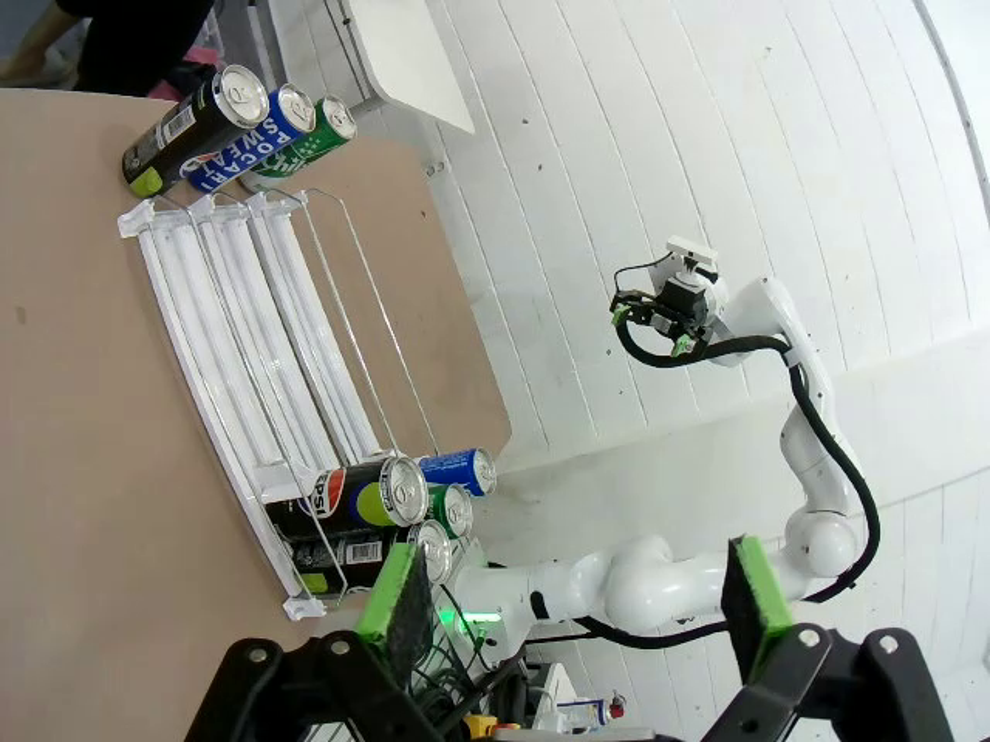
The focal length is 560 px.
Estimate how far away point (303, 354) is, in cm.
56.0
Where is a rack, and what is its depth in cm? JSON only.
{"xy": [269, 382], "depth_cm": 50.1}
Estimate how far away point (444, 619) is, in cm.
93.3
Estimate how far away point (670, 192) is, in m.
1.710
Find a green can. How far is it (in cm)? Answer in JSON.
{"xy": [449, 509], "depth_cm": 48.5}
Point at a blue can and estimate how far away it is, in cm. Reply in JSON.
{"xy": [290, 119], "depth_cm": 41.7}
